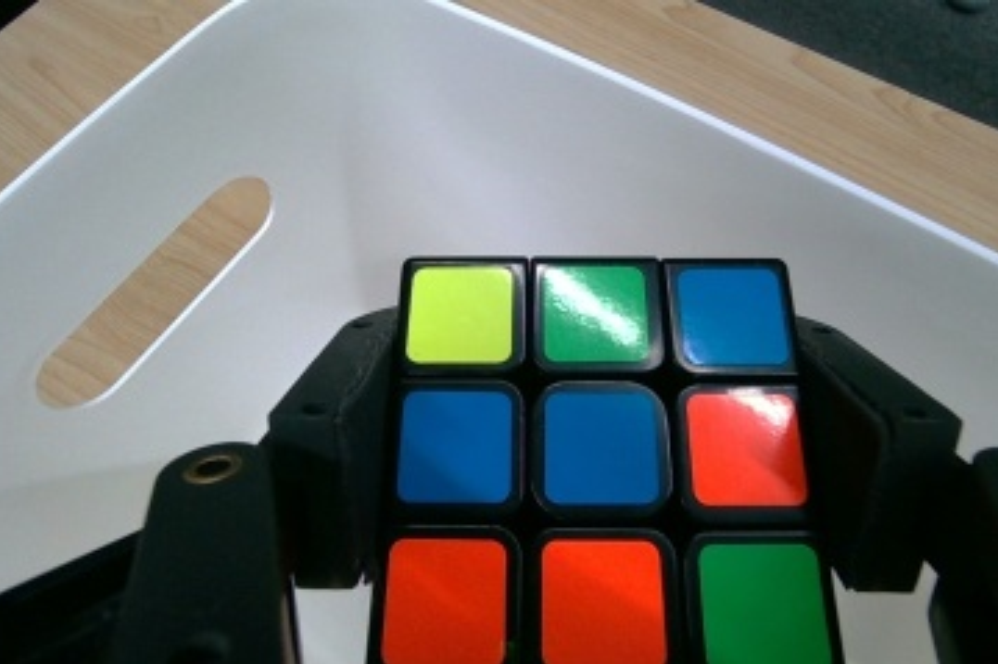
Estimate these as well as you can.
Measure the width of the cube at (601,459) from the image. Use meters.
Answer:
0.017 m
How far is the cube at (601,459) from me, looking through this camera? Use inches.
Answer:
I'd estimate 3.2 in.
